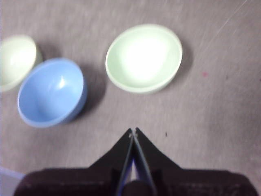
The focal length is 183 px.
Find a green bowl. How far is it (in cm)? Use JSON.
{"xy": [143, 57], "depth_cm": 38.0}
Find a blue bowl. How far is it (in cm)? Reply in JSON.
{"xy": [51, 92], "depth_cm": 40.4}
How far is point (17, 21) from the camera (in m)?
0.53
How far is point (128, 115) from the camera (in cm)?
34.9
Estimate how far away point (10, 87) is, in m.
0.41
